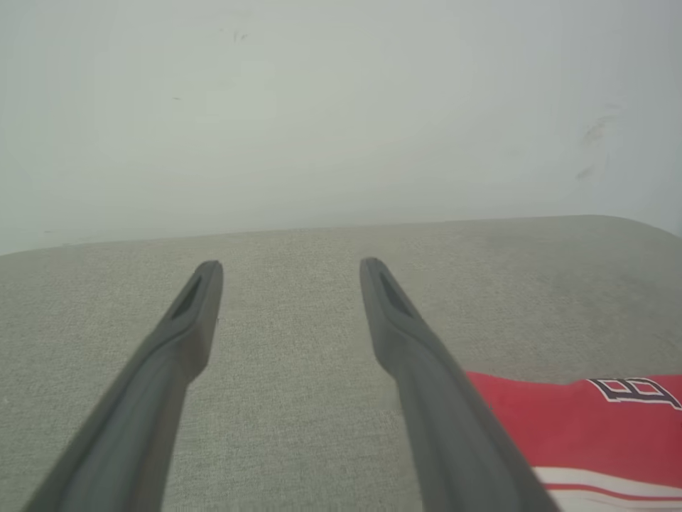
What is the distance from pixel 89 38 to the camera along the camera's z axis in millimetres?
462

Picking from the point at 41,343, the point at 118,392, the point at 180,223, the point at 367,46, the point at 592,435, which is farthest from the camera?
the point at 180,223

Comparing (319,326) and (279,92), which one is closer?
(319,326)

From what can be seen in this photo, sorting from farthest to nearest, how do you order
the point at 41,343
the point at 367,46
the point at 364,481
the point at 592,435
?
1. the point at 367,46
2. the point at 41,343
3. the point at 592,435
4. the point at 364,481

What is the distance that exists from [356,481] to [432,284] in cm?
22.6

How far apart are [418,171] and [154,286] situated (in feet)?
1.77

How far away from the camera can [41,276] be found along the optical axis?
374 millimetres

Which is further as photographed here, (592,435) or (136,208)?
(136,208)

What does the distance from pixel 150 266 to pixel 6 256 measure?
236 millimetres

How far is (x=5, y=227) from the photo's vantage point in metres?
0.57

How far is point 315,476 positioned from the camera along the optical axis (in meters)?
0.22

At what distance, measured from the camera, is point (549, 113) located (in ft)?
2.35

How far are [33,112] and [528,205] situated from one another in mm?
980

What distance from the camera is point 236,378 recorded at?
0.892ft

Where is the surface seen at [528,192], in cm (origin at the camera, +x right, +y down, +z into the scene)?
(41.2, -14.2, 80.5)

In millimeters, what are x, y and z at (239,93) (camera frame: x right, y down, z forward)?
(-168, -270, 555)

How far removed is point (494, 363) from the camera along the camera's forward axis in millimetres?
309

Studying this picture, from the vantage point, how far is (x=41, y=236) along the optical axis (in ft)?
1.97

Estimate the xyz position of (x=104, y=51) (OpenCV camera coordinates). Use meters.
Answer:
(-0.358, -0.310, 0.476)

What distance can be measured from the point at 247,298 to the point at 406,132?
0.47 m

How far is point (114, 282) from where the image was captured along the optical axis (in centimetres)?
36.6

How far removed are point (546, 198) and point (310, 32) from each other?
62.9cm

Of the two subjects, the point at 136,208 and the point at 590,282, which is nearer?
the point at 590,282
